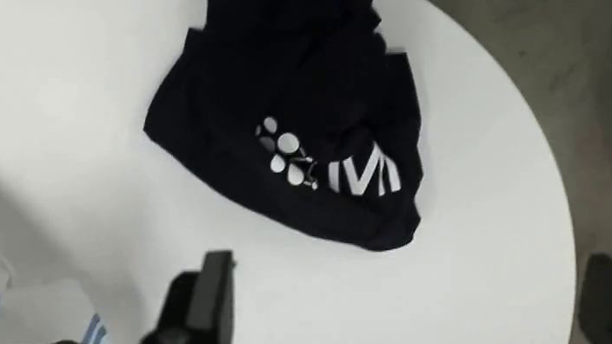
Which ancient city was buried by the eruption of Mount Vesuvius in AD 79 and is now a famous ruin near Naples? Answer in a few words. Pompeii
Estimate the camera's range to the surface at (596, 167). Approximately 66.6in.
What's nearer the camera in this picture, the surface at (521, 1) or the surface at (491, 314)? The surface at (491, 314).
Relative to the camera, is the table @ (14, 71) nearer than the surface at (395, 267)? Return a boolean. true
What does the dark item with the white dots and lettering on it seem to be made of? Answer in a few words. Fabric
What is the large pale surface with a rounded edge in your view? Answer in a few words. A white round-edged table
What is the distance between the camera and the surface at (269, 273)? Approximately 27.2in.
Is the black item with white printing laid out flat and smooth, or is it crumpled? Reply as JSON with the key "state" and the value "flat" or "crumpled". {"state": "crumpled"}
